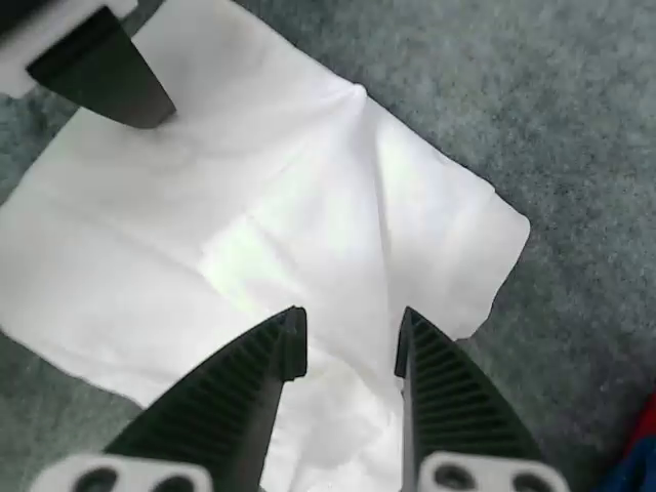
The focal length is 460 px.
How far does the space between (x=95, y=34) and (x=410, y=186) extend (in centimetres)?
12.7

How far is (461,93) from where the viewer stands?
203 mm

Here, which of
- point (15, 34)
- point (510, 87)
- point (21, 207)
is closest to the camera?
point (15, 34)

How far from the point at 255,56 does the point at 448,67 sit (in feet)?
0.272

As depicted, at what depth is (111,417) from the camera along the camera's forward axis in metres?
0.189

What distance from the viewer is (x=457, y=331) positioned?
20.2cm

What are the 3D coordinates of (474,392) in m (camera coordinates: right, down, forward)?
(0.028, 0.030, 0.096)

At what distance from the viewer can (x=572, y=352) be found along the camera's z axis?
0.208 meters

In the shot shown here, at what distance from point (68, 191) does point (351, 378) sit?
0.452 ft

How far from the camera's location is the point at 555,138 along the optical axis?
0.207 metres

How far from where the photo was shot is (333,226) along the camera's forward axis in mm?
192

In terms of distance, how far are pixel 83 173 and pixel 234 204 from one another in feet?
0.199

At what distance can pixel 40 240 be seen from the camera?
0.183 m

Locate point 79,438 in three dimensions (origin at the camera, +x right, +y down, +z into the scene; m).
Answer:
(-0.105, 0.078, 0.188)

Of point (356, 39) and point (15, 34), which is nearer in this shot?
point (15, 34)

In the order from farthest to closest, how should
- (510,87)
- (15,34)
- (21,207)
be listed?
(510,87)
(21,207)
(15,34)

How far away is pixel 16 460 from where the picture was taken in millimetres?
186

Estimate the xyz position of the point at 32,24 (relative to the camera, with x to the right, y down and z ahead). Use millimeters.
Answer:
(-64, -47, 97)

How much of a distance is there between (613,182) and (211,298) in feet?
0.605

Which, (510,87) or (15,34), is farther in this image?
(510,87)

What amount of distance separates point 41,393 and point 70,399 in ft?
0.038

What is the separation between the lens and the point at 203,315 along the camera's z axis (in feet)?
0.624

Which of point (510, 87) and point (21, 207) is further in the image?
point (510, 87)
